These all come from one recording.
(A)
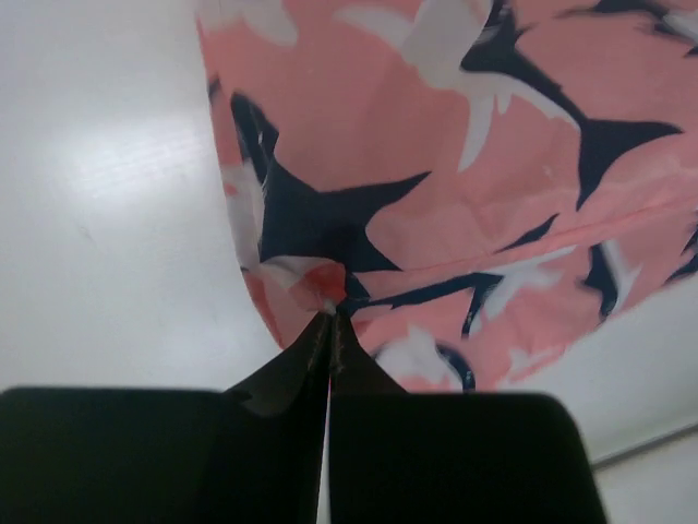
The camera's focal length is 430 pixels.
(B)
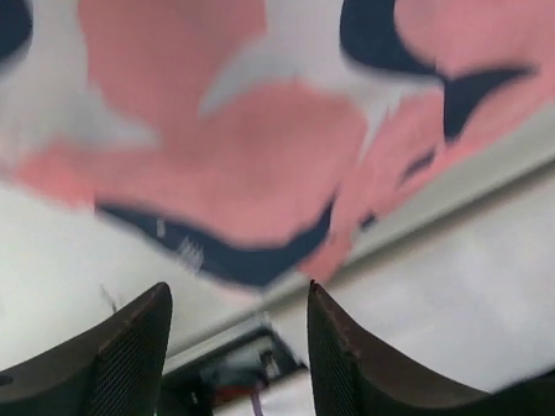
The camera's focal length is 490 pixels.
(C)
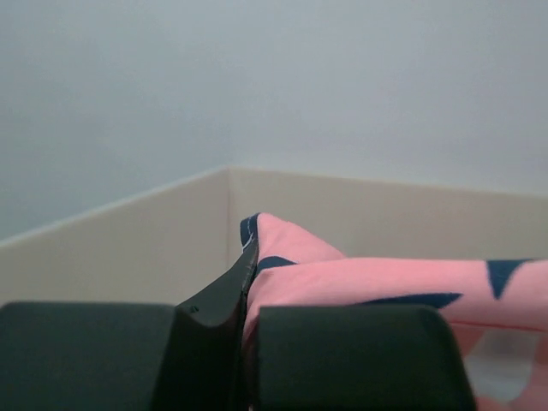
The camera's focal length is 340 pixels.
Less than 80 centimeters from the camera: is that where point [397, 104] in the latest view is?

Yes

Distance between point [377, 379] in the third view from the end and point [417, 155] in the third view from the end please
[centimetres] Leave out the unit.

23.1

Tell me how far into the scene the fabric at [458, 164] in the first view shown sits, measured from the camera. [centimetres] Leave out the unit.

29.9

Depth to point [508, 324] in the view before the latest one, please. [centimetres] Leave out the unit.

50.5

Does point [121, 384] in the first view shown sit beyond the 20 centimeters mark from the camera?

Yes

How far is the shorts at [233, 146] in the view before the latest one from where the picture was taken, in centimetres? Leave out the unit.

20.8

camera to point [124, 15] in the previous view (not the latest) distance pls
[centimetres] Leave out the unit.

15.4

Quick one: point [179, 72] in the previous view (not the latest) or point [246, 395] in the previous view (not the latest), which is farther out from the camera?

point [246, 395] in the previous view (not the latest)

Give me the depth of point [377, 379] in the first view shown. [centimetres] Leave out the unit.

8.6

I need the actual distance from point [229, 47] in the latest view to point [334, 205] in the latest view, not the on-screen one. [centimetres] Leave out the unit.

33.9

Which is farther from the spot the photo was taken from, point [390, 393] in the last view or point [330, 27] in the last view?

point [330, 27] in the last view

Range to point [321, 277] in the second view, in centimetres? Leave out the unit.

31.2

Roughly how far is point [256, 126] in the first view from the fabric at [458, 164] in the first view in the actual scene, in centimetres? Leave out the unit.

13.9

